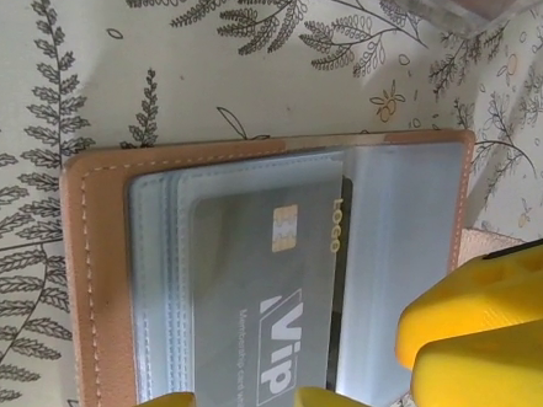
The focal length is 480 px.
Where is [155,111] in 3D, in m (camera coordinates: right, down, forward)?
(-0.025, -0.019, 0.102)

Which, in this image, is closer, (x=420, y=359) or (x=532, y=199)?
(x=420, y=359)

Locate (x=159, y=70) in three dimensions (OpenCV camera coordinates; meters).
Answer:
(-0.023, -0.028, 0.101)

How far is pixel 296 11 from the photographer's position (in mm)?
125

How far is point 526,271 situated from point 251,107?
0.082 metres

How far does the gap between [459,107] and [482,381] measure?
129mm

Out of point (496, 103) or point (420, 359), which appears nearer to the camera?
point (420, 359)

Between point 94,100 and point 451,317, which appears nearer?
point 94,100

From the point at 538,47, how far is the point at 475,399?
0.660 ft

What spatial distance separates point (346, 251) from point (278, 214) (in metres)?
0.032

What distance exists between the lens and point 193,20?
0.105 meters

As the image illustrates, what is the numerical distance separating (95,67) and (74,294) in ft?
0.144

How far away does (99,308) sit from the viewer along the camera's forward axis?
0.302 feet

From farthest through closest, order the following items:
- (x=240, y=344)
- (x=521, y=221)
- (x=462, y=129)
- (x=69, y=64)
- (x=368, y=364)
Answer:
(x=521, y=221)
(x=462, y=129)
(x=368, y=364)
(x=240, y=344)
(x=69, y=64)

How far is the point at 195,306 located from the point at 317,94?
68mm

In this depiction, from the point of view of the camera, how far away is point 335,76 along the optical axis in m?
0.140

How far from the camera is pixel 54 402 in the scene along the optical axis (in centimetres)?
9.5

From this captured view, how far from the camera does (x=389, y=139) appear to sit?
153 mm

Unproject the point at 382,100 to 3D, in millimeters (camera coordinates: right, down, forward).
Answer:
(35, -33, 158)

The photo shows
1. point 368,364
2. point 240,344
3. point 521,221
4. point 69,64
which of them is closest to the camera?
point 69,64

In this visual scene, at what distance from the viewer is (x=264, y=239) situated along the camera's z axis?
114 mm

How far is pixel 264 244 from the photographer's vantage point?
114 millimetres

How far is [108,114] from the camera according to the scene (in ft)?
0.309
